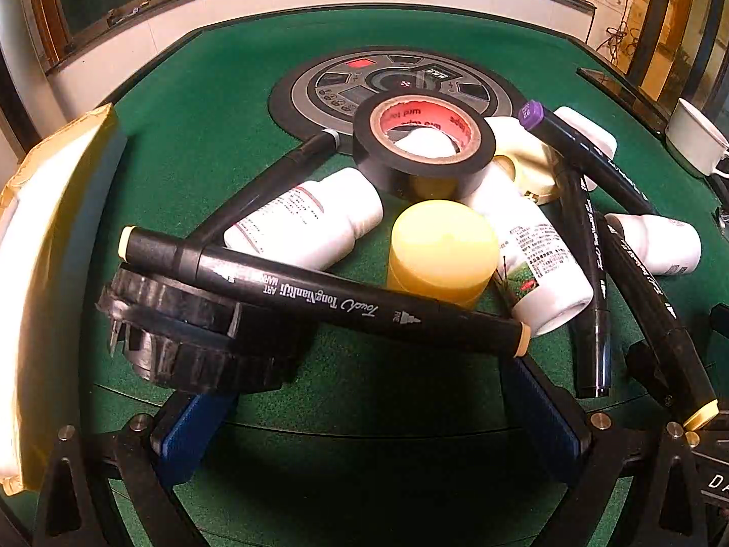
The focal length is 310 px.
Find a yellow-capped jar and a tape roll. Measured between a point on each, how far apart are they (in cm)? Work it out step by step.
Yellow-capped jar: pixel (438, 250), depth ≈ 9.8 cm
Tape roll: pixel (423, 144), depth ≈ 11.6 cm
Difference in the image plane ≈ 4.3 cm
Depth difference = 11.6 - 9.8 = 1.8 cm
Distance = √(difference in the image plane² + depth difference²) = √(4.3² + 1.8²) = 4.7 cm
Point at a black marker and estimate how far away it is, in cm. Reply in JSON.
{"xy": [324, 296], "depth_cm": 7.3}
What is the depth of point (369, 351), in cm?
11.6
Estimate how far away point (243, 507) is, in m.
0.080
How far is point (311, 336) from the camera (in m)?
0.118
